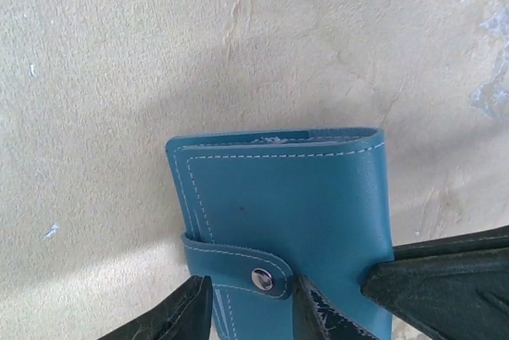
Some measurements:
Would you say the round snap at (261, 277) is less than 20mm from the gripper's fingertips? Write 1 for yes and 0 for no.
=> 1
